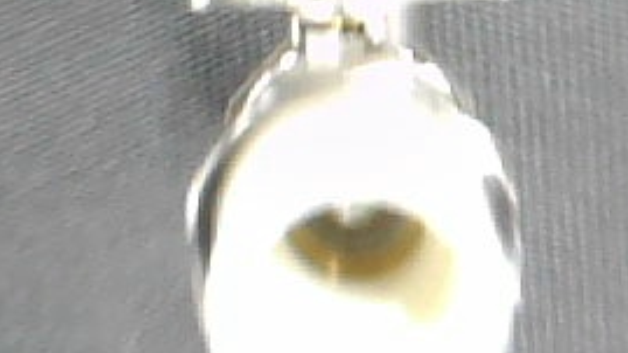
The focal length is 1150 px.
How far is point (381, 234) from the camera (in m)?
0.144
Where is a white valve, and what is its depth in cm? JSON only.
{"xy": [351, 197], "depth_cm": 13.2}
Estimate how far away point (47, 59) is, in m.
0.218
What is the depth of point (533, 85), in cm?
21.3
